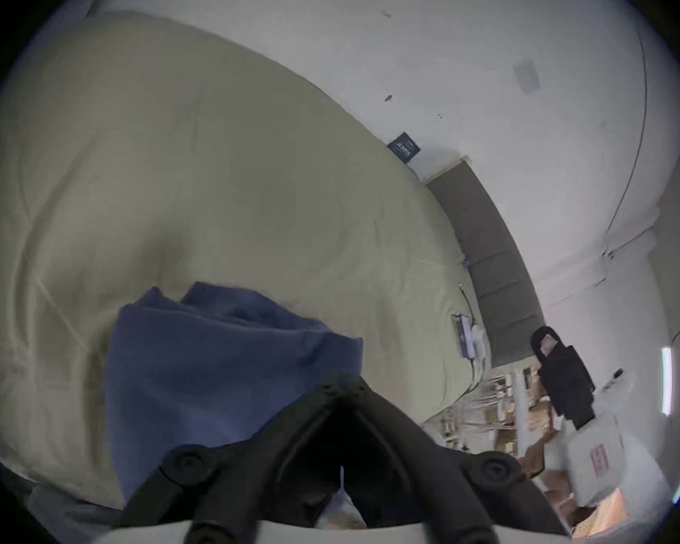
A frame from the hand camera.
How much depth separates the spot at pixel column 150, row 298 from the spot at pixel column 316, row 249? The gap is 17.1 centimeters.
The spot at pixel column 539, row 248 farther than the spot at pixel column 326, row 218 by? 133.7 centimeters more distance.
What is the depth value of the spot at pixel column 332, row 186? Looks like 40.7 centimeters.
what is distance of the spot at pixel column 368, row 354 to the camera That's 30.5 centimeters.
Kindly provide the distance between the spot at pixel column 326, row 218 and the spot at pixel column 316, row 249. About 7.1 centimeters, straight-line.
